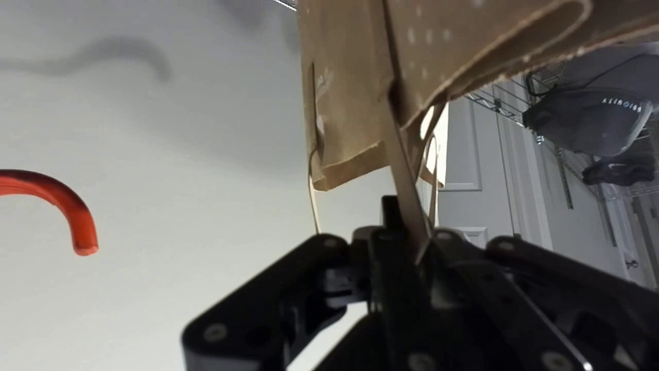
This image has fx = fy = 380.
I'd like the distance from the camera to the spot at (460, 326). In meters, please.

0.09 meters

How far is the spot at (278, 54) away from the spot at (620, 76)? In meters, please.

0.66 meters

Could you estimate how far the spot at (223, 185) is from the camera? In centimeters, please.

66 centimeters

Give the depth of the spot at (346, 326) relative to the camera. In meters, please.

0.75 meters

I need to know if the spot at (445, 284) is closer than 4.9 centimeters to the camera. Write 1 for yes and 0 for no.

0

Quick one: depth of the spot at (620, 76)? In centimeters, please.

69 centimeters

